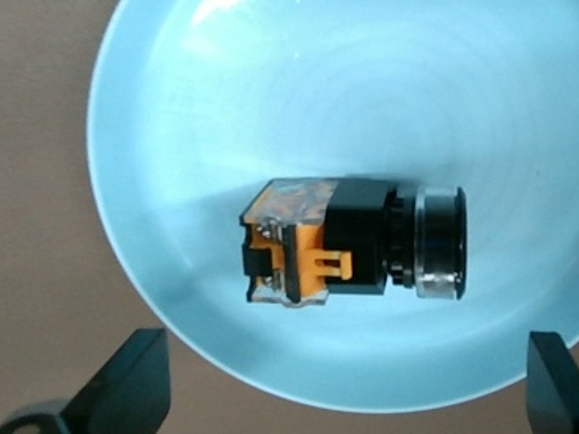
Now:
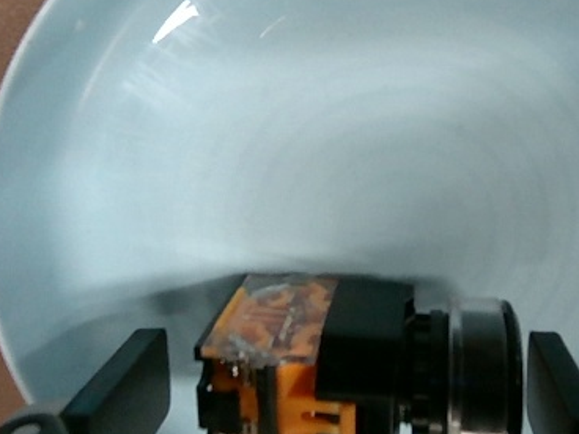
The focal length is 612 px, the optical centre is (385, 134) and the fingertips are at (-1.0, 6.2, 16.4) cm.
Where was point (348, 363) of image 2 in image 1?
[346, 225]
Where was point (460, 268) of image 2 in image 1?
[430, 173]
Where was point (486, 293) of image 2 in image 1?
[446, 184]
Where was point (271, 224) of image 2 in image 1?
[290, 142]
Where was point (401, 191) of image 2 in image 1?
[384, 114]
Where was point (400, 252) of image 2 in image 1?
[385, 161]
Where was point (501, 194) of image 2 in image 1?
[458, 116]
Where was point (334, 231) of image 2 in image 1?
[336, 147]
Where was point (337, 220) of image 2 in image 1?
[338, 138]
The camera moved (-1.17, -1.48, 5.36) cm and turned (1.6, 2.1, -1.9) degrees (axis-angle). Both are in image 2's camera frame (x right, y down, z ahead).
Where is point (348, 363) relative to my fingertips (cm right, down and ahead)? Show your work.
Same point in image 1: (346, 225)
Lens distortion: small
Corrected for the turn = (346, 225) rotated by (-1.6, -2.1, 1.9) degrees = (320, 241)
Shift in y = 241 − 363 = -122 px
Pixels from centre = 241 − 134 = 107 px
Depth = (focal length × move down − pixels from centre × move ahead) ÷ shift = (612 × (-1.48) − 107 × 5.36) ÷ (-122) = (-905.76 − 573.52) ÷ (-122) = -1479.28 ÷ (-122) = 12.1 cm
Right of the camera = (x − centre x) × depth ÷ focal length = (348 − 385) × 12.1 ÷ 612 = -0.7 cm
Down from the camera = (y − centre y) × depth ÷ focal length = (363 − 134) × 12.1 ÷ 612 = 4.5 cm
From the fingertips = (right, down, depth) − fingertips = (-0.7, 4.5, 12.1) − (-1.0, 6.2, 16.4) = (0.3, -1.7, -4.3) cm
Between the fingers? no
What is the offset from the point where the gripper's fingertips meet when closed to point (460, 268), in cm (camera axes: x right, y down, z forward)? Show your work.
Same point in image 1: (430, 173)
Lens distortion: small
Corrected for the turn = (430, 173) rotated by (-1.6, -2.1, 1.9) degrees = (406, 191)
Shift in y = 191 − 268 = -77 px
Pixels from centre = 191 − 134 = 57 px
Depth = (focal length × move down − pixels from centre × move ahead) ÷ shift = (612 × (-1.48) − 57 × 5.36) ÷ (-77) = (-905.76 − 305.52) ÷ (-77) = -1211.28 ÷ (-77) = 15.7 cm
Right of the camera = (x − centre x) × depth ÷ focal length = (460 − 385) × 15.7 ÷ 612 = 1.9 cm
Down from the camera = (y − centre y) × depth ÷ focal length = (268 − 134) × 15.7 ÷ 612 = 3.4 cm
From the fingertips = (right, down, depth) − fingertips = (1.9, 3.4, 15.7) − (-1.0, 6.2, 16.4) = (2.9, -2.8, -0.7) cm
Between the fingers? no
